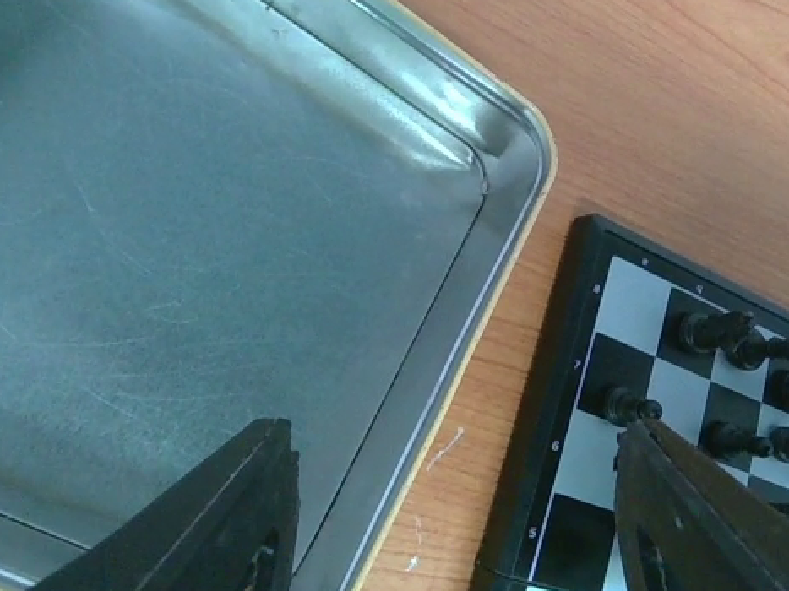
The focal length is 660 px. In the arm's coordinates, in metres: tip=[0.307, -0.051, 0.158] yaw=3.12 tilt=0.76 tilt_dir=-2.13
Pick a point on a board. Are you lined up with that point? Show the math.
Board: pixel (549, 564)
Where the gripper would land if lowered vertically: (273, 399)
Gap right in the image ≈ 0.100 m
Gap up in the image ≈ -0.061 m
Image right, in the arm's axes = (cos(yaw), sin(yaw)) = (cos(3.12), sin(3.12)) = (-1.000, 0.022)
Image up, in the arm's axes = (-sin(yaw), cos(yaw)) = (-0.022, -1.000)
Move = gap right · image right + gap up · image up = 0.100 · (-1.000, 0.022) + (-0.061) · (-0.022, -1.000) = (-0.099, 0.063) m
New position = tip + move = (0.307, -0.051) + (-0.099, 0.063) = (0.208, 0.012) m
Distance to move = √((-0.099)² + 0.063²) = 0.117 m
Lined up (within 0.02 m)? 0.117 ≥ 0.02, so no
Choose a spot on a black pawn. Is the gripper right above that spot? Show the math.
Black pawn: pixel (703, 331)
Where the gripper would land if lowered vertically: (273, 399)
Gap right in the image ≈ 0.170 m
Gap up in the image ≈ 0.024 m
Image right, in the arm's axes = (cos(yaw), sin(yaw)) = (cos(3.12), sin(3.12)) = (-1.000, 0.022)
Image up, in the arm's axes = (-sin(yaw), cos(yaw)) = (-0.022, -1.000)
Move = gap right · image right + gap up · image up = 0.170 · (-1.000, 0.022) + 0.024 · (-0.022, -1.000) = (-0.171, -0.020) m
New position = tip + move = (0.307, -0.051) + (-0.171, -0.020) = (0.136, -0.071) m
Distance to move = √((-0.171)² + (-0.020)²) = 0.172 m
Lined up (within 0.02 m)? 0.172 ≥ 0.02, so no
